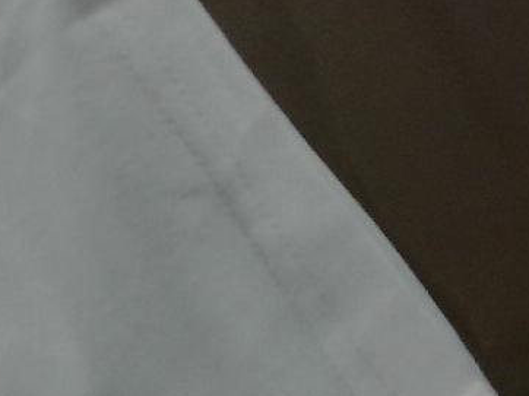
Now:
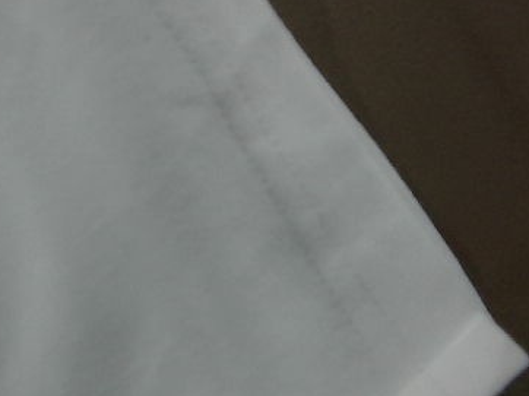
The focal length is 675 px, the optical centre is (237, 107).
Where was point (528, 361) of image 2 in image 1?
out of view
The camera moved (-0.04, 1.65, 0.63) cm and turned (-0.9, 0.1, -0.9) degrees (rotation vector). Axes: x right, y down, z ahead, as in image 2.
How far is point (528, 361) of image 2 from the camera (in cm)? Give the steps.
Match in image 1: out of view, so can't triangulate
Depth ≈ 14.0 cm
